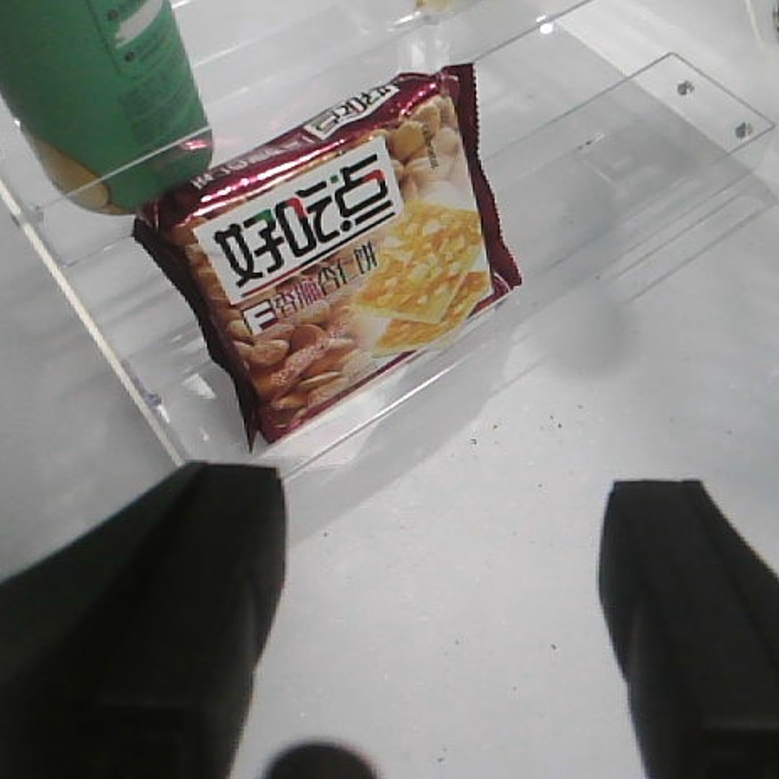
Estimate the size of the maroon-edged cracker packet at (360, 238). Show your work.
Actual span ≈ 13.5 cm
Opposite edges: (201, 327), (482, 172)
Span in pixels = √((482 - 201)² + (327 - 172)²) = 321 px
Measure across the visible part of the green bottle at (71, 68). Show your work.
Actual span ≈ 6.5 cm
Opposite edges: (6, 105), (173, 13)
Span in pixels = √((173 - 6)² + (105 - 13)²) = 191 px
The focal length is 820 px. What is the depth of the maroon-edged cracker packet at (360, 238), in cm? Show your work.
Distance from the camera = focal length × actual span / span in pixels = 820 × 13.5 / 321 = 34.5 cm
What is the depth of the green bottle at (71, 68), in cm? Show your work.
Distance from the camera = focal length × actual span / span in pixels = 820 × 6.5 / 191 = 27.9 cm
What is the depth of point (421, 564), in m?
0.350
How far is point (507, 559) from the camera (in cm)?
35.1
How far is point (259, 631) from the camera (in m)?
0.104
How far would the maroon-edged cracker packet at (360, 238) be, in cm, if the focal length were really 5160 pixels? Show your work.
Distance from the camera = focal length × actual span / span in pixels = 5160 × 13.5 / 321 = 217.0 cm
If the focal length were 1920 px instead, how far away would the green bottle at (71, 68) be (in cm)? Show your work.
Distance from the camera = focal length × actual span / span in pixels = 1920 × 6.5 / 191 = 65.3 cm
